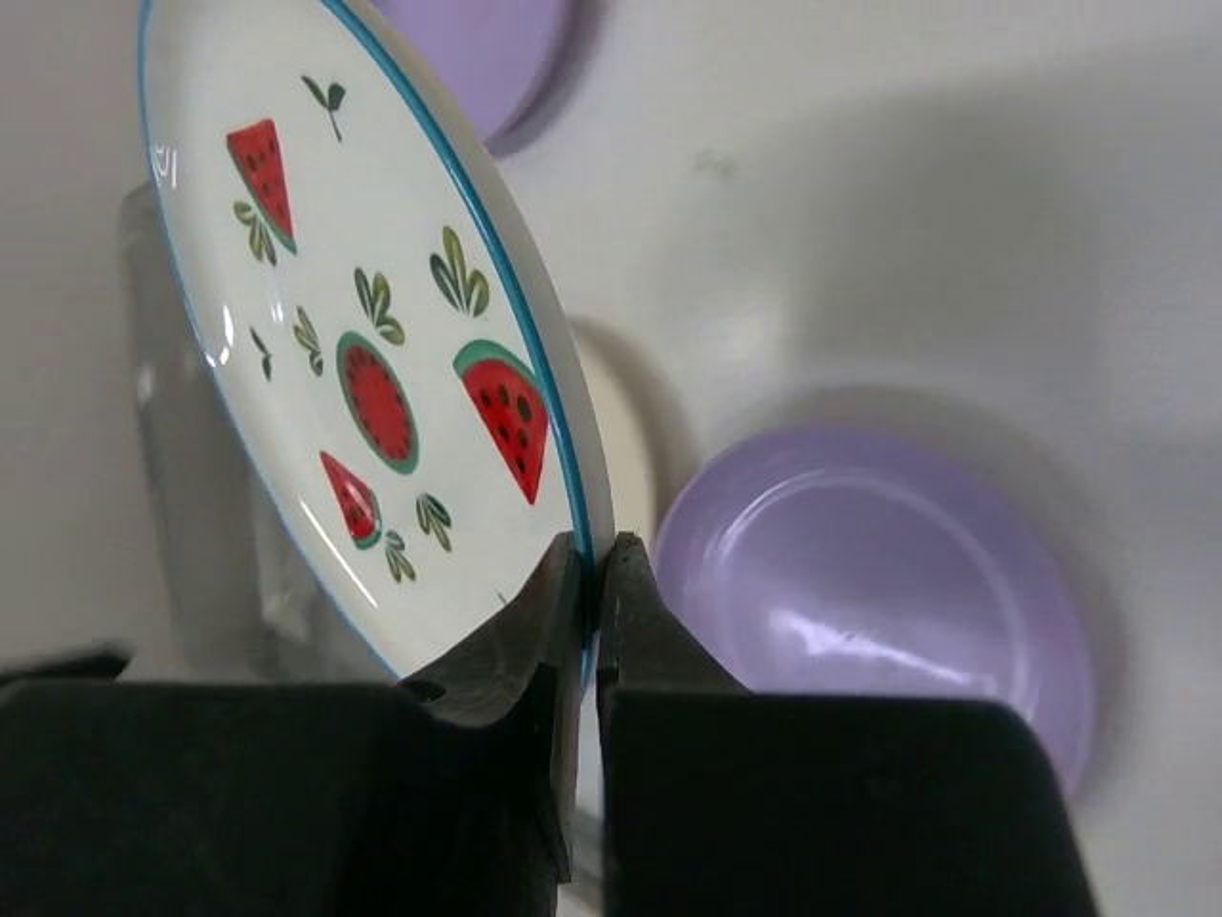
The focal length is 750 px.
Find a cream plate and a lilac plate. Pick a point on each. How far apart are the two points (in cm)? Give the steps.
Cream plate: pixel (375, 310), depth ≈ 18.2 cm
Lilac plate: pixel (837, 562), depth ≈ 34.3 cm
Offset in the image plane ≈ 17.9 cm
Depth offset = 34.3 − 18.2 = 16.1 cm
Distance = √(offset in the image plane² + depth offset²) = √(17.9² + 16.1²) = 24.1 cm
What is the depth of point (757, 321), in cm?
35.6
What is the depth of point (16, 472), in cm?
65.4
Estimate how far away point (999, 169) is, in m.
0.279
